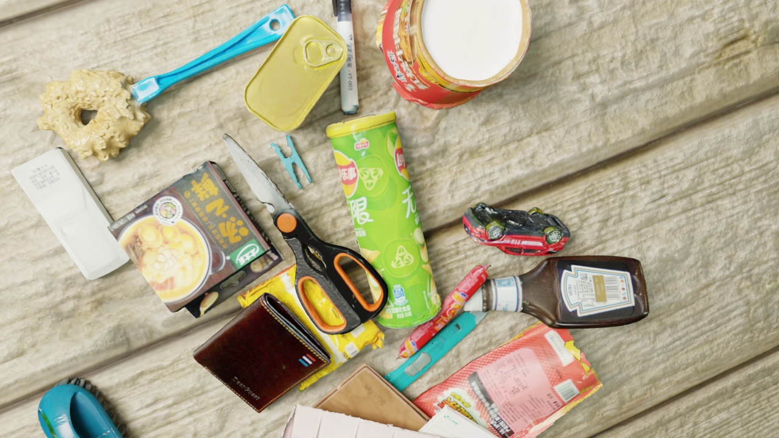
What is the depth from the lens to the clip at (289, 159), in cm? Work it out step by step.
Opposite edges: (286, 135), (310, 182)
Actual span parallel to the image plane: about 5.4 cm
Apparent span = sqrt((310 - 286)^2 + (182 - 135)^2) = 53 px
Focal length: about 560 px
Distance = focal length * actual span / apparent span = 560 * 5.4 / 53 = 57.1 cm
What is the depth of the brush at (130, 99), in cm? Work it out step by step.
Opposite edges: (40, 129), (288, 5)
Actual span parallel to the image plane: about 26.1 cm
Apparent span = sqrt((288 - 40)^2 + (129 - 5)^2) = 277 px
Distance = focal length * actual span / apparent span = 560 * 26.1 / 277 = 52.8 cm
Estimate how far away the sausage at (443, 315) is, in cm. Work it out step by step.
Opposite edges: (489, 265), (401, 358)
Actual span parallel to the image plane: about 13.8 cm
Apparent span = sqrt((489 - 401)^2 + (358 - 265)^2) = 128 px
Distance = focal length * actual span / apparent span = 560 * 13.8 / 128 = 60.4 cm
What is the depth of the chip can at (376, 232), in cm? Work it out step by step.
Opposite edges: (358, 117), (410, 326)
Actual span parallel to the image plane: about 22.0 cm
Apparent span = sqrt((410 - 358)^2 + (326 - 117)^2) = 215 px
Distance = focal length * actual span / apparent span = 560 * 22.0 / 215 = 57.3 cm
